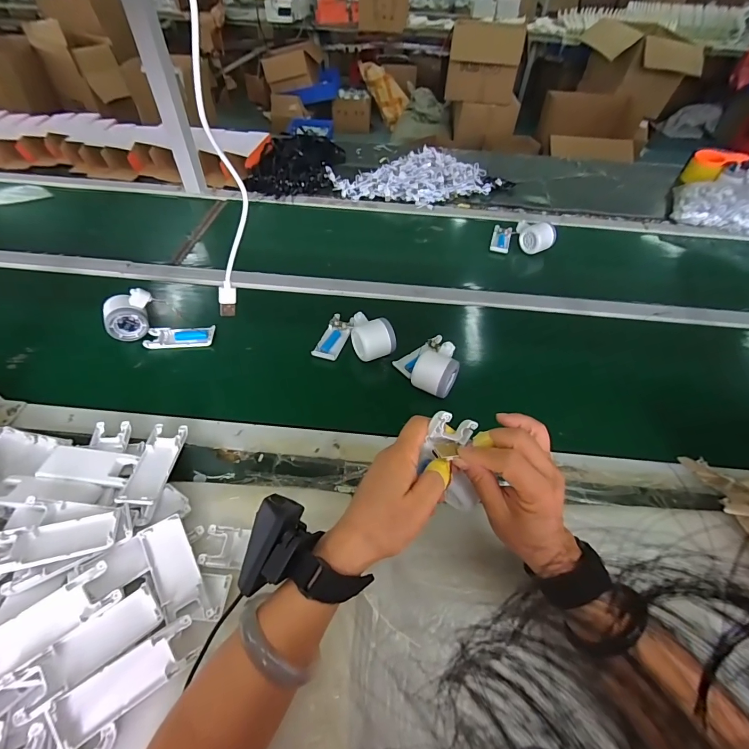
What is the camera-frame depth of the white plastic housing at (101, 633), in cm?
32.8
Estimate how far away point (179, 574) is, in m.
0.357
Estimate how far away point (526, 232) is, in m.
0.810
